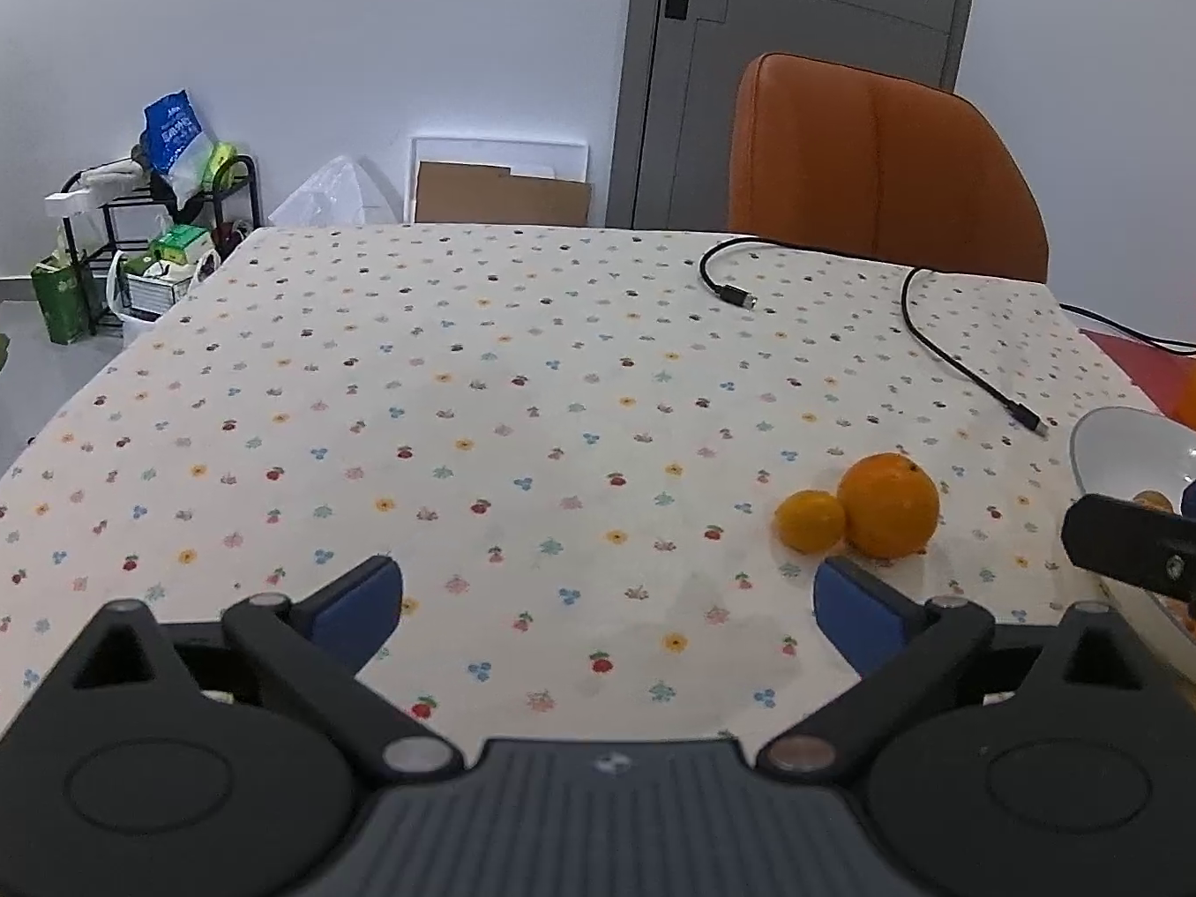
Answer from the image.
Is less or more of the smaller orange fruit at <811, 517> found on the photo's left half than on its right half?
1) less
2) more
1
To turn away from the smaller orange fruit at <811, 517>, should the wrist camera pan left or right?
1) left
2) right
1
